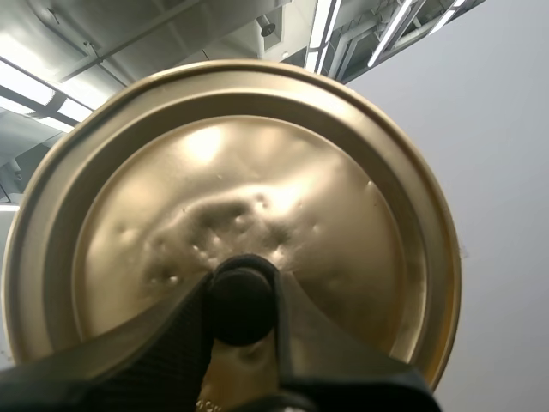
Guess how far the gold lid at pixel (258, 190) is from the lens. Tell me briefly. The distance from the camera to the gold lid at pixel (258, 190) is 137 millimeters.
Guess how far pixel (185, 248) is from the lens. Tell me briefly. The distance from the camera to pixel (185, 248) is 134 millimeters.
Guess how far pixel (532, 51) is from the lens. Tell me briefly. The distance from the camera to pixel (532, 51) is 559 millimeters.
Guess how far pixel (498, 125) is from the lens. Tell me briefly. The distance from the camera to pixel (498, 125) is 543 millimeters.
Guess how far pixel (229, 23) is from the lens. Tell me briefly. The distance from the camera to pixel (229, 23) is 2570 millimeters.
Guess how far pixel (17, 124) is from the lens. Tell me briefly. The distance from the camera to pixel (17, 124) is 2655 millimeters.
